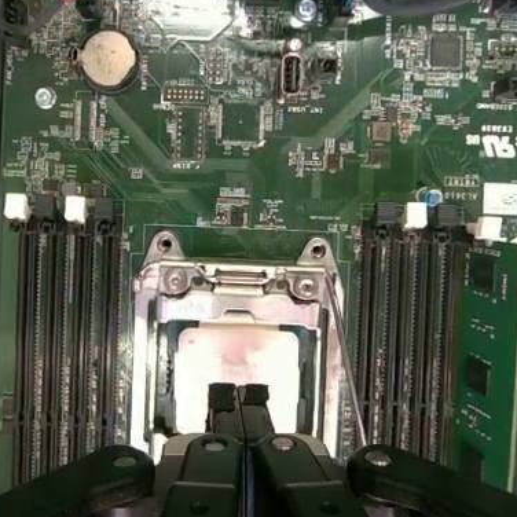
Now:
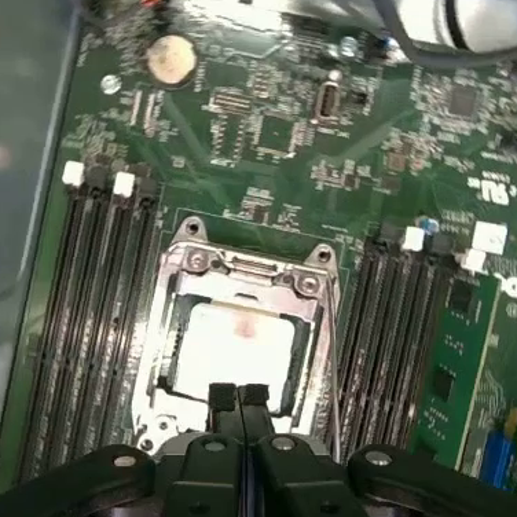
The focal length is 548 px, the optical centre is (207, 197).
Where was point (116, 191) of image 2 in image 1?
[69, 219]
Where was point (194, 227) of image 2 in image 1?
[167, 243]
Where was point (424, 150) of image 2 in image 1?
[410, 112]
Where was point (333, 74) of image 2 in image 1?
[293, 44]
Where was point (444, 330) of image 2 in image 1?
[469, 313]
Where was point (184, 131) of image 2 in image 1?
[137, 137]
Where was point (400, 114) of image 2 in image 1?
[377, 77]
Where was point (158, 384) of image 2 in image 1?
[155, 427]
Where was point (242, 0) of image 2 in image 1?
out of view
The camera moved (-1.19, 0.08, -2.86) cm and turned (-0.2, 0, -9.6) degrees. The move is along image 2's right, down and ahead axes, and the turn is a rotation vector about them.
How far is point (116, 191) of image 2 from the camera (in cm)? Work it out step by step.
In image 1: (69, 219)
Lens distortion: small
Without the rotation = (69, 219) rotated by (0.2, 0, 9.6) degrees = (67, 194)
Parallax in x = 67 − 116 = -49 px
Pixels from centre = 67 − 207 = -140 px
Depth = (focal length × move right − pixels from centre × move ahead) / parallax = (548 × (-1.19) − (-140) × (-2.86)) / (-49) = (-652.12 − 400.4) / (-49) = -1052.52 / (-49) = 21.5 cm
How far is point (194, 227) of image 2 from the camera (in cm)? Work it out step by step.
In image 1: (167, 243)
Lens distortion: small
Without the rotation = (167, 243) rotated by (0.2, 0, 9.6) degrees = (160, 234)
Parallax in x = 160 − 194 = -34 px
Pixels from centre = 160 − 207 = -47 px
Depth = (focal length × move right − pixels from centre × move ahead) / parallax = (548 × (-1.19) − (-47) × (-2.86)) / (-34) = (-652.12 − 134.42) / (-34) = -786.54 / (-34) = 23.1 cm
